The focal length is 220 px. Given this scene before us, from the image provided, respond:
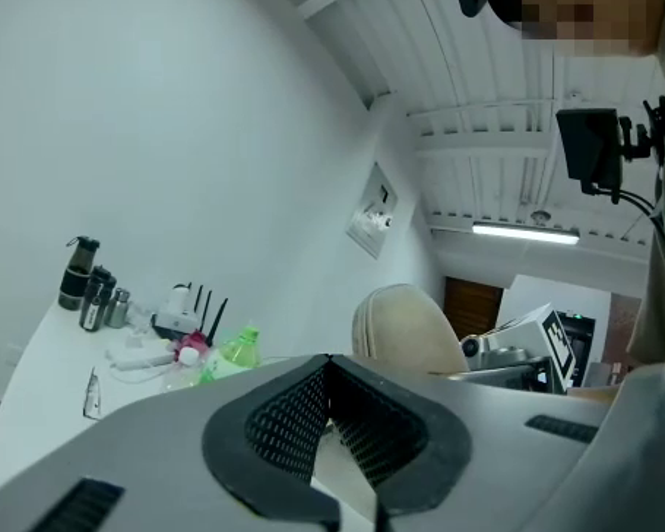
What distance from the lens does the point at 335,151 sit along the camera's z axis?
1417 millimetres

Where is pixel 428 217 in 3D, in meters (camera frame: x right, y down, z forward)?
(1.559, -0.774, 3.349)

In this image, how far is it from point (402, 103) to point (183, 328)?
2.257 metres

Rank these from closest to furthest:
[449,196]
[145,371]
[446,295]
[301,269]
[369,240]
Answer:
[145,371] → [301,269] → [369,240] → [449,196] → [446,295]

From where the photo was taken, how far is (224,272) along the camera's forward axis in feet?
3.382

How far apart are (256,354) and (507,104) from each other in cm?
219.0

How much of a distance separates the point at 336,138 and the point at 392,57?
0.806 metres

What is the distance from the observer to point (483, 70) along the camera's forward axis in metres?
1.044

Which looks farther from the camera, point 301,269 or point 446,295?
point 446,295

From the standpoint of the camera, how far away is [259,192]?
3.547 feet

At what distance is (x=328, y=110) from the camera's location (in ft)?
4.251

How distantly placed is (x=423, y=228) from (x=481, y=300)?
2831mm

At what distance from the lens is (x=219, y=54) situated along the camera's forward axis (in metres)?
0.714

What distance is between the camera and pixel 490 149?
1542 millimetres

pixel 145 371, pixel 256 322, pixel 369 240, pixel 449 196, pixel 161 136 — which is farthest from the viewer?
pixel 449 196

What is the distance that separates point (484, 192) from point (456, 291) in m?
3.185

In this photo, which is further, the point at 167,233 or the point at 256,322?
the point at 256,322

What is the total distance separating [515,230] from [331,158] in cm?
215.0

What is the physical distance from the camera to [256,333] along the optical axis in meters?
0.398

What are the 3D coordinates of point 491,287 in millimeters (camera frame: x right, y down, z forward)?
(3543, 516, 4348)

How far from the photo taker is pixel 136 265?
728 mm

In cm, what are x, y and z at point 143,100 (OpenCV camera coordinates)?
(-75.5, -65.4, 56.9)

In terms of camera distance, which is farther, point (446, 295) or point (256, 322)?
point (446, 295)
